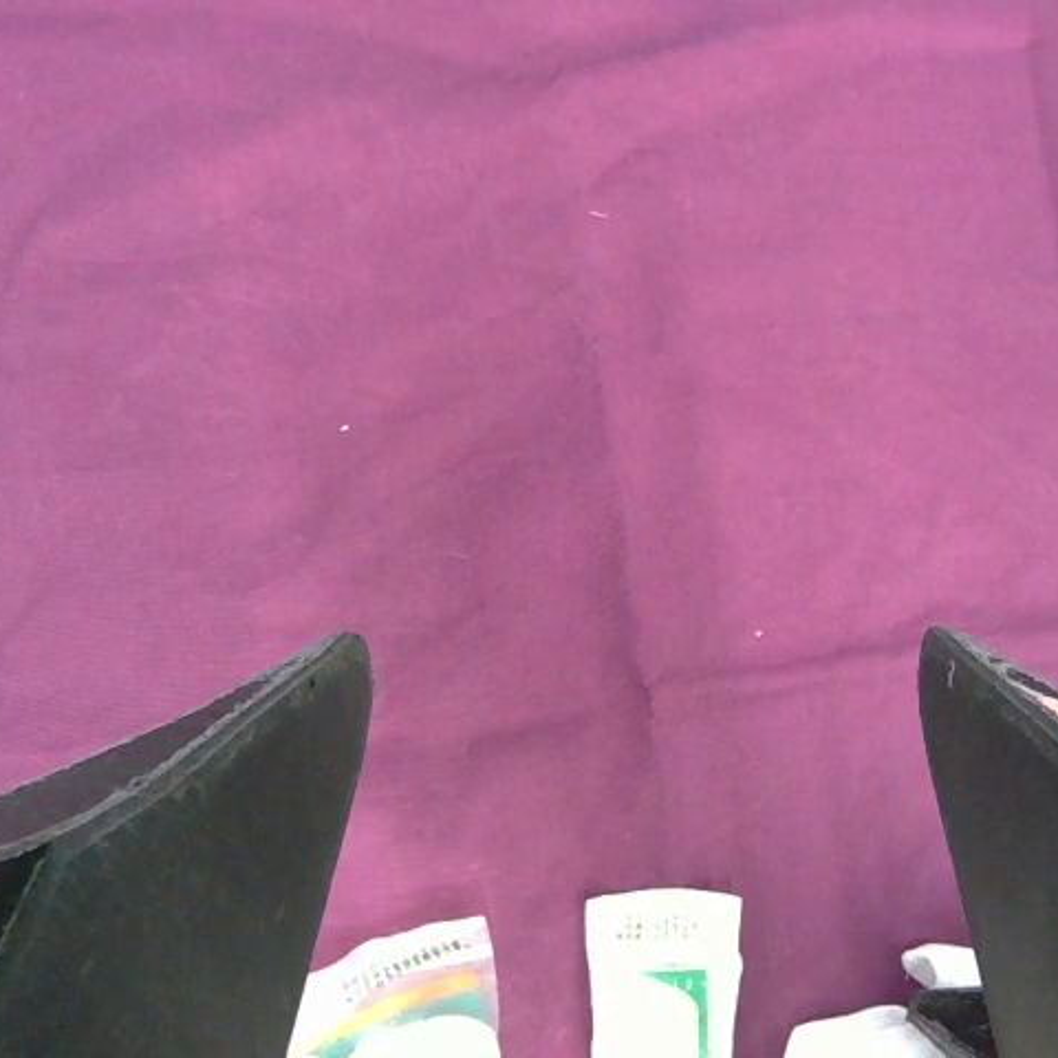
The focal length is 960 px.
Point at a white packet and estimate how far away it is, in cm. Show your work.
Position in the image: (660, 931)
Opposite edges: (589, 973), (739, 973)
Size in pixels = 739 - 589 = 150 px
True size ≈ 5.7 cm
Depth = focal length * true size / size in pixels = 960 * 5.7 / 150 = 36.5 cm
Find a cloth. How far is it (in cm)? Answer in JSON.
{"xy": [576, 342], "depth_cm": 37.6}
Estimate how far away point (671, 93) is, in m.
0.398
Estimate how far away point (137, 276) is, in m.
0.337
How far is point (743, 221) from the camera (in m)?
0.401
